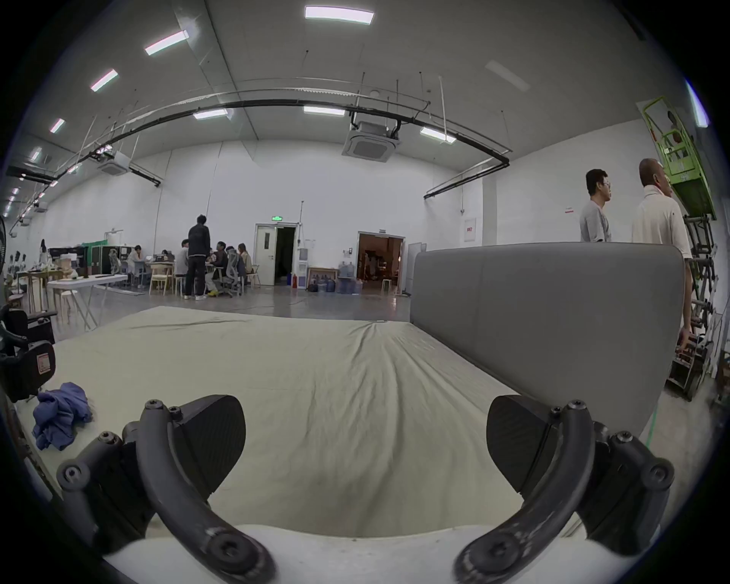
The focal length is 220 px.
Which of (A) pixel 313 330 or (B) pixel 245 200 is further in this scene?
(B) pixel 245 200

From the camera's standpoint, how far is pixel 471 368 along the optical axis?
766 mm

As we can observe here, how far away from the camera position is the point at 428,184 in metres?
6.638

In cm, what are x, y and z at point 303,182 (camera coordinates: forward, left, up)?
(585.9, 187.5, 333.3)

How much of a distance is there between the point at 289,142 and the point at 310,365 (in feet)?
23.651

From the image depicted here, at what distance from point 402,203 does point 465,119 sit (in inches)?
133.97

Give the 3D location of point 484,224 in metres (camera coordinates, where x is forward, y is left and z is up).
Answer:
(5.845, -3.725, 2.122)

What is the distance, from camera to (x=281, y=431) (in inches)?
15.56

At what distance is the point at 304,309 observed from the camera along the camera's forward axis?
153.79 inches

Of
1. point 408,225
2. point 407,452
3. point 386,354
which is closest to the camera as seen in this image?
point 407,452

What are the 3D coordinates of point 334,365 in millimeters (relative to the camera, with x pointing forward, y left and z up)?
(767, 113, -269)

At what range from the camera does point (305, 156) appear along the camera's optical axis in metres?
5.695

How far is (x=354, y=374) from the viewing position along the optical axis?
70.9cm

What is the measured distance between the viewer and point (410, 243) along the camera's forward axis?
6.906 meters

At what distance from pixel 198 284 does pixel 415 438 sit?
506.6 cm

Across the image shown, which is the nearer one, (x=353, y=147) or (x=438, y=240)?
(x=353, y=147)

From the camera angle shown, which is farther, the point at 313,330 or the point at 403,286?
the point at 403,286

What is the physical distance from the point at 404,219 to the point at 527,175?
13.533 ft

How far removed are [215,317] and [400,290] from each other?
20.656ft

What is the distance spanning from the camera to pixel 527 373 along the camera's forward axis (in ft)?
1.658

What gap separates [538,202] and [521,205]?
0.606 metres

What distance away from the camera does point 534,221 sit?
4.351 metres

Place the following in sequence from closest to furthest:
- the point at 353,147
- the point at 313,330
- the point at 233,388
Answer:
the point at 233,388 < the point at 313,330 < the point at 353,147
